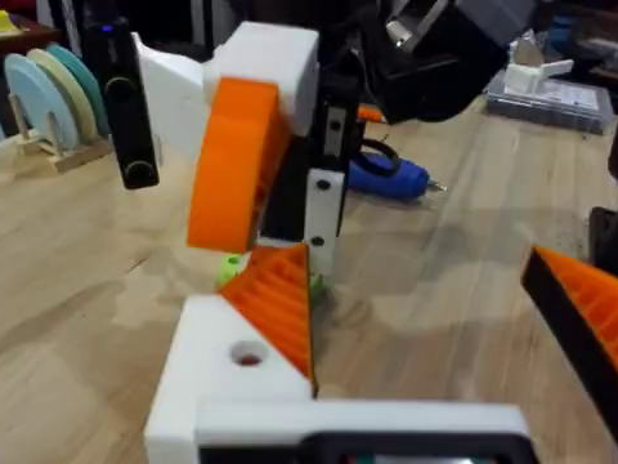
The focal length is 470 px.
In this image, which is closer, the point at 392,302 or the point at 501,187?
the point at 392,302

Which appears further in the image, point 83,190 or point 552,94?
point 552,94

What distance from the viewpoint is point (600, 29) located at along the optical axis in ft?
5.093

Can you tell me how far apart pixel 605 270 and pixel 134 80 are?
0.445 metres

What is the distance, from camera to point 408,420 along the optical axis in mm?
102

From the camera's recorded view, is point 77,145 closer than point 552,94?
Yes

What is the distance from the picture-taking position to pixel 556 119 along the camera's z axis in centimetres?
76.0

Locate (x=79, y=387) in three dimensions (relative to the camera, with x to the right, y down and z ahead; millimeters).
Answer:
(-158, 107, 323)

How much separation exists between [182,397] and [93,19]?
259mm

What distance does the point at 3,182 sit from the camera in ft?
1.735

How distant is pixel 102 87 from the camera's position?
0.305 meters

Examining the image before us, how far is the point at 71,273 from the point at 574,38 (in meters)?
1.590

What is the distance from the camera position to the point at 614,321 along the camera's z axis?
16.2 cm

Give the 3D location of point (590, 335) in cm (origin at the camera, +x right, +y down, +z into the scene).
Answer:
(9.5, 3.5, 15.7)

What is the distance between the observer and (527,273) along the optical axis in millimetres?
185

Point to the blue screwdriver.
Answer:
[398, 177]

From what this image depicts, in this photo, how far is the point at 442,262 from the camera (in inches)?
18.18

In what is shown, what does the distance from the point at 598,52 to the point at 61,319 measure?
1518 mm
